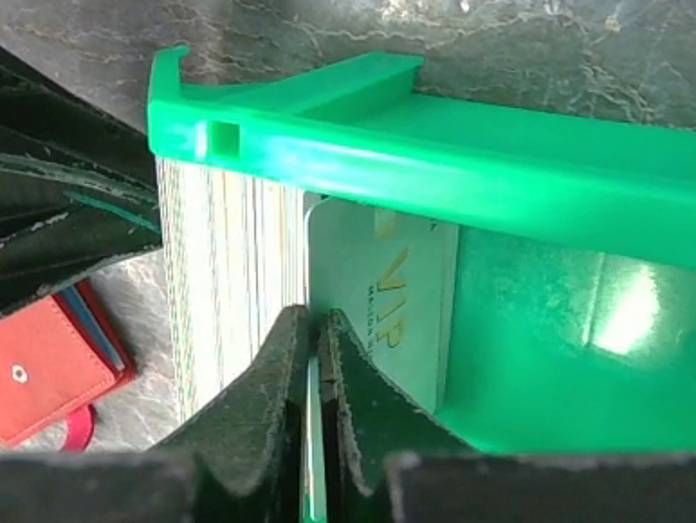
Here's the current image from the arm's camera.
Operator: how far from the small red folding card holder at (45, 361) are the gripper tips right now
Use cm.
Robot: 17.6
